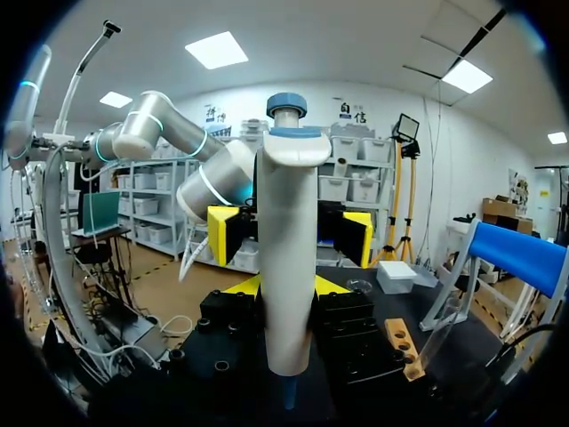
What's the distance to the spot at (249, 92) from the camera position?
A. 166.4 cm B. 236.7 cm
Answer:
B
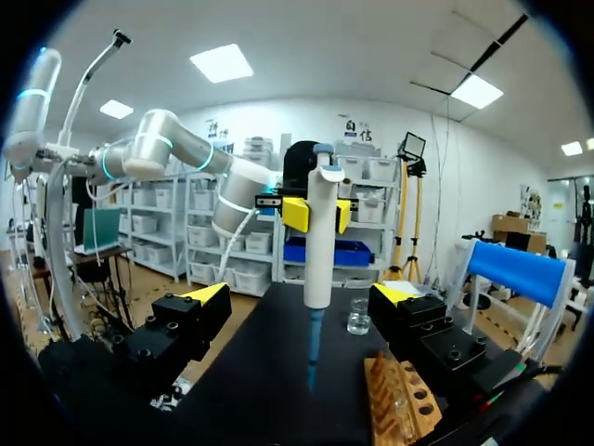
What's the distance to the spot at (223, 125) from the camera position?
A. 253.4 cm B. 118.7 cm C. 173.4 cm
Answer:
A
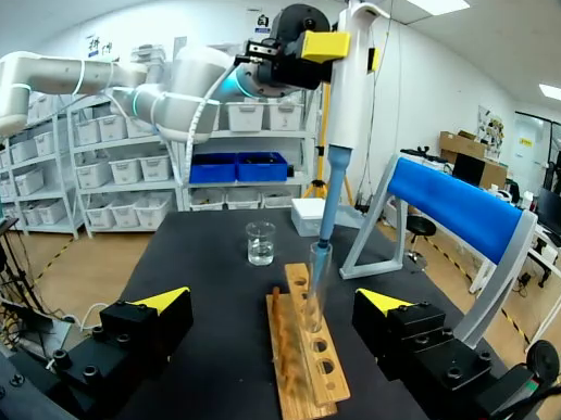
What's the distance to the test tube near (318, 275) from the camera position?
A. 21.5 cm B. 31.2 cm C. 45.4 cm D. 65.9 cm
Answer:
A
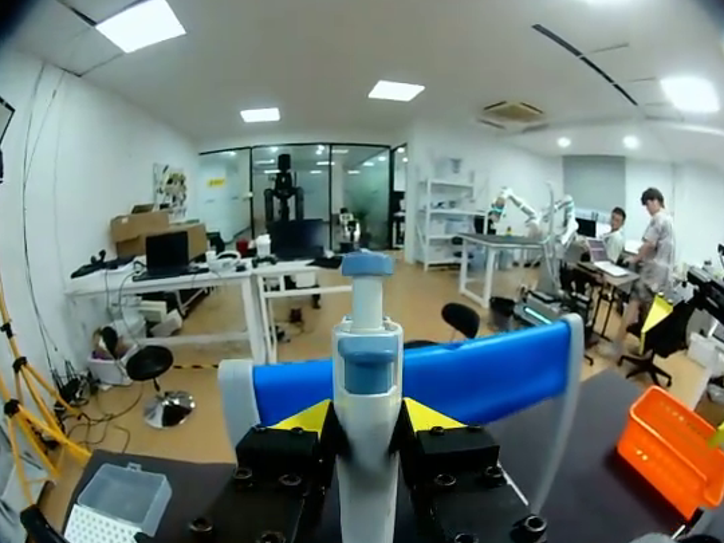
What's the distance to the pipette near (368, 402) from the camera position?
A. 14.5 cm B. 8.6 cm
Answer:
B
